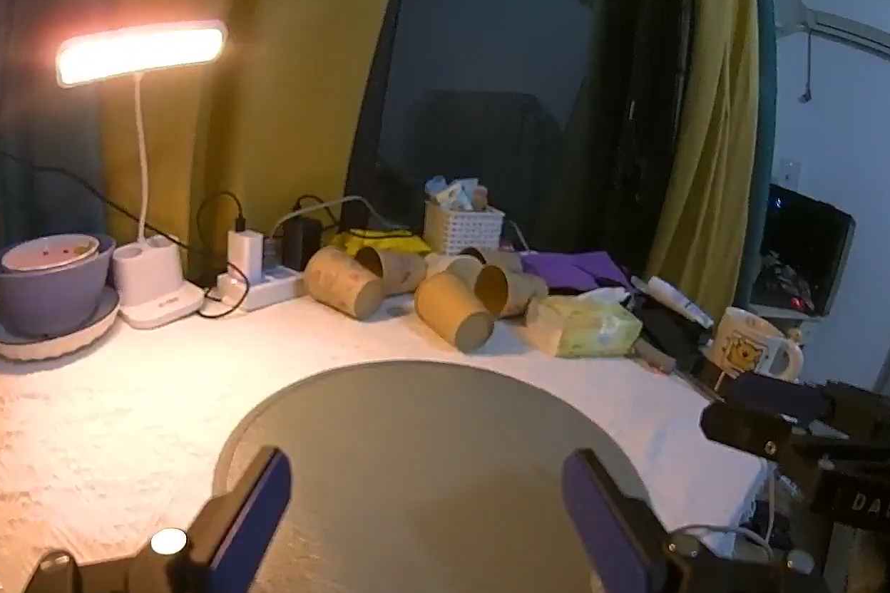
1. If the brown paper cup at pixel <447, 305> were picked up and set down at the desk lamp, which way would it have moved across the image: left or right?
left
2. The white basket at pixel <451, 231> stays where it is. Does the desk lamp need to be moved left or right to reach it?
right
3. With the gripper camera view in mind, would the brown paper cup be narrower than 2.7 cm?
No
